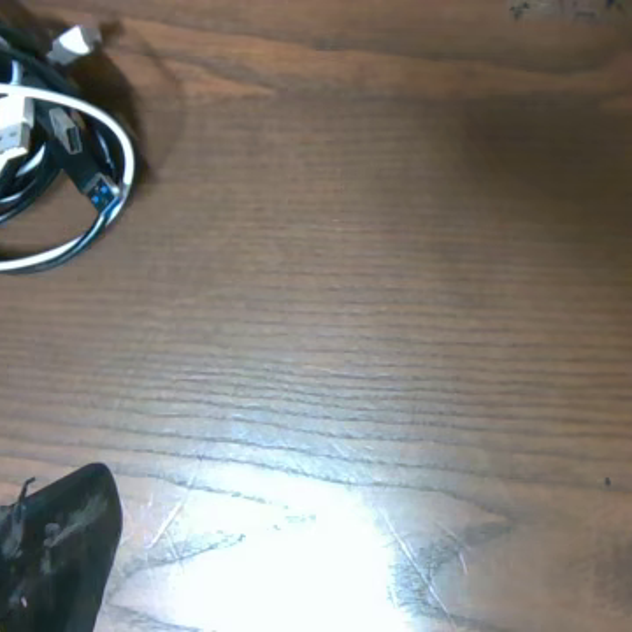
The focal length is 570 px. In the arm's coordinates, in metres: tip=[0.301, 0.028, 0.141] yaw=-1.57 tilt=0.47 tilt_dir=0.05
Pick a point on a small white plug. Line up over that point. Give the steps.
Small white plug: at (11, 113)
Going straight down, the gripper lands at: (405, 409)
Offset right in the picture ≈ -0.147 m
Offset up in the picture ≈ 0.114 m
Picture right, in the arm's axes = (cos(yaw), sin(yaw)) = (cos(-1.57), sin(-1.57)) = (0.001, -1.000)
Picture up, in the arm's axes = (-sin(yaw), cos(yaw)) = (1.000, 0.001)
Move = offset right × picture right + offset up × picture up = -0.147 × (0.001, -1.000) + 0.114 × (1.000, 0.001) = (0.114, 0.147) m
Target = tip + move = (0.301, 0.028) + (0.114, 0.147) = (0.415, 0.175) m
Distance to move = √(0.114² + 0.147²) = 0.186 m
Lined up to begin with (within 0.02 m)? 0.186 ≥ 0.02, so no
